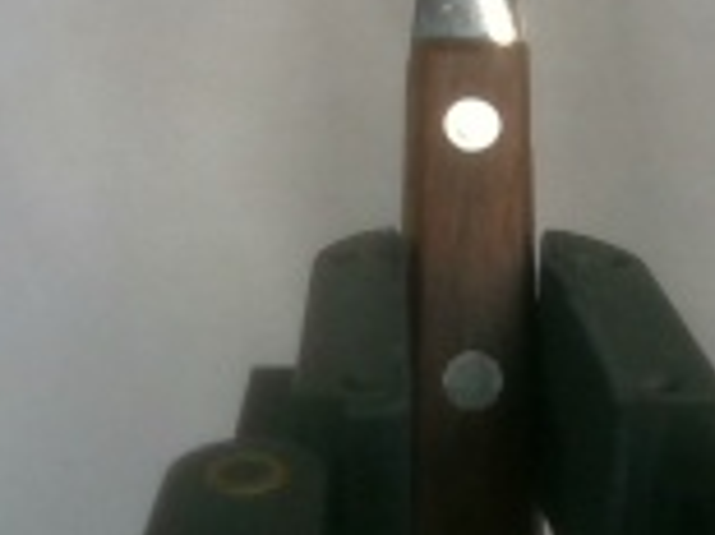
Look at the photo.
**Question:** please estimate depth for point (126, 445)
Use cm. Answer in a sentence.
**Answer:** Along the camera's viewing axis, point (126, 445) is 14.4 centimeters out.

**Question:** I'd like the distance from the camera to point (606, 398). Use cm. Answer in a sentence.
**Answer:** The depth of point (606, 398) is 7.3 centimeters.

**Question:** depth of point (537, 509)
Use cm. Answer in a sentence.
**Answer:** Point (537, 509) lies at roughly 8.6 centimeters from the camera.

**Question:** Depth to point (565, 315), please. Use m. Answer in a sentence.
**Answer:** Along the camera's viewing axis, point (565, 315) is 0.083 meters out.

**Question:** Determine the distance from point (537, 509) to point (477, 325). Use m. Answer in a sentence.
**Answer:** Point (537, 509) and point (477, 325) are 0.017 meters apart.

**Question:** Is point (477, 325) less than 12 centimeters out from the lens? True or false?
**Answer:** true

